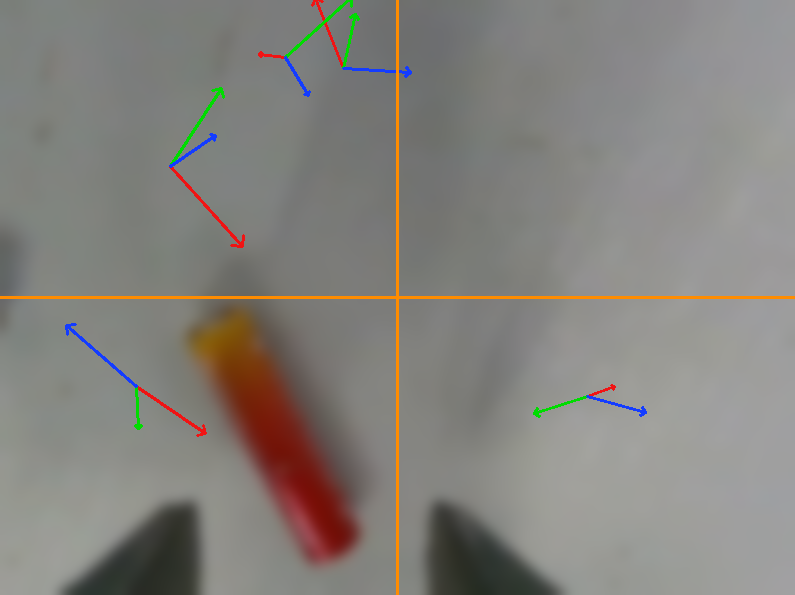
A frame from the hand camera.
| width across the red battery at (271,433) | 0.010 m |
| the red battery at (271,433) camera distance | 0.150 m |
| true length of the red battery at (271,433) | 0.044 m |
